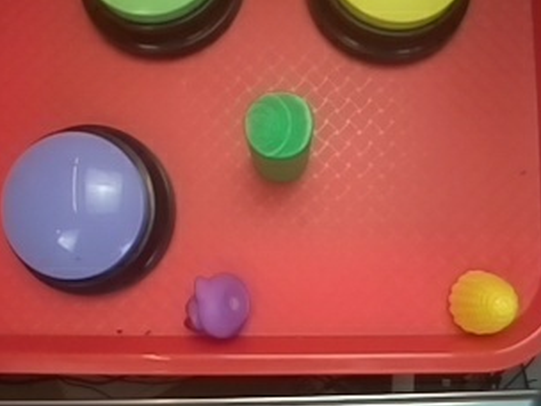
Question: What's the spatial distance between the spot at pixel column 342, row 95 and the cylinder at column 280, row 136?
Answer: Roughly 7.9 cm in a straight line.

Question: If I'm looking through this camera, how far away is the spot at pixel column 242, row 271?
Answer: 30.0 cm or so.

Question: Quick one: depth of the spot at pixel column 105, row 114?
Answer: The spot at pixel column 105, row 114 sits about 31.9 cm away.

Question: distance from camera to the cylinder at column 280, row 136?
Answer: Around 24.9 cm.

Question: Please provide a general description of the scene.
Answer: A red tray with a textured surface holds three large domed buttons with black bases, coloured blue, green and yellow. A green cylinder stands among them, while a small purple toy and a yellow shell-like object lie near the tray's lower edge. Some dark cables are visible beyond the tray.

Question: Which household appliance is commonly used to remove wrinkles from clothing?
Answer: An iron

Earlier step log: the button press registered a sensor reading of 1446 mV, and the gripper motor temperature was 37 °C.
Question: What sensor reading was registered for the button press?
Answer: 1446 mV

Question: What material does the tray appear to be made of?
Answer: The tray appears to be made of plastic.

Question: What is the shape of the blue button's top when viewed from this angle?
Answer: Round and domed

